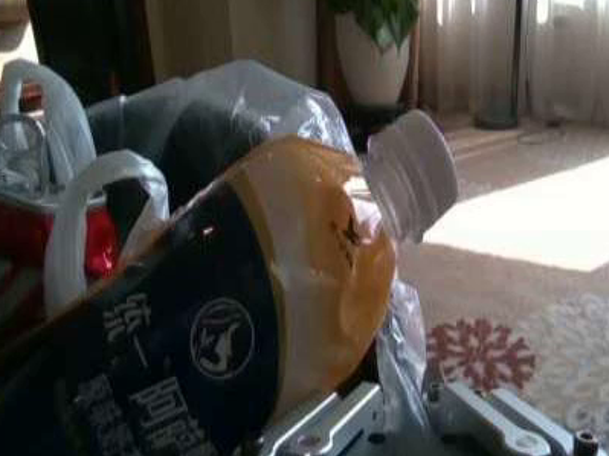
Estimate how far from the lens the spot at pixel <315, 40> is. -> ~2.43 metres.
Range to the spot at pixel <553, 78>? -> ~2.18 metres.
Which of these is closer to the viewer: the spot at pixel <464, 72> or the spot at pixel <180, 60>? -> The spot at pixel <180, 60>.
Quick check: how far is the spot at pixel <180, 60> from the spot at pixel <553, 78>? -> ~1.66 metres.
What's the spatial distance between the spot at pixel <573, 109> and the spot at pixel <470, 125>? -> ~0.48 metres.
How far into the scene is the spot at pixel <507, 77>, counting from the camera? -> ~2.34 metres.
